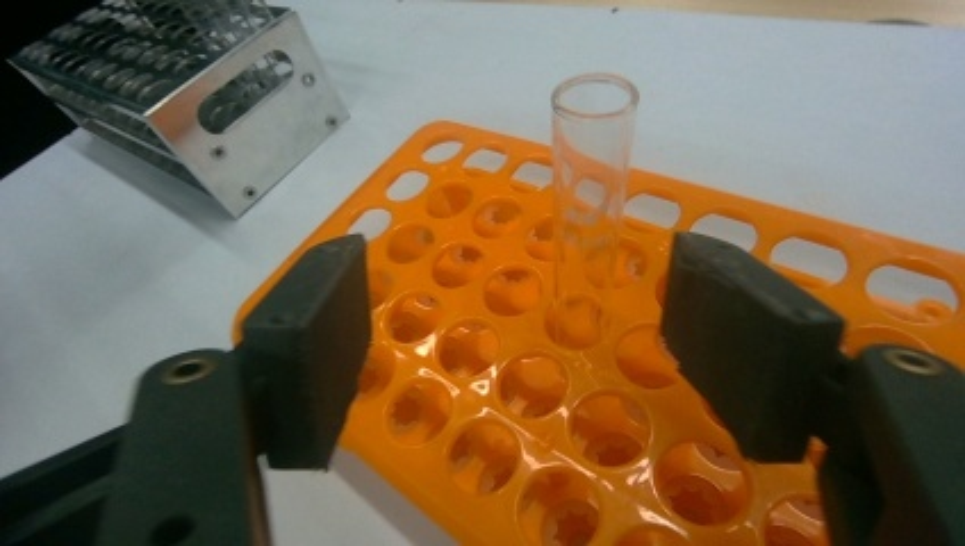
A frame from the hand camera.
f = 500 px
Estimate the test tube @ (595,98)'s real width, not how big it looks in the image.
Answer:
around 1.4 cm
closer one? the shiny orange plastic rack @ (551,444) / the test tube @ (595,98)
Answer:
the test tube
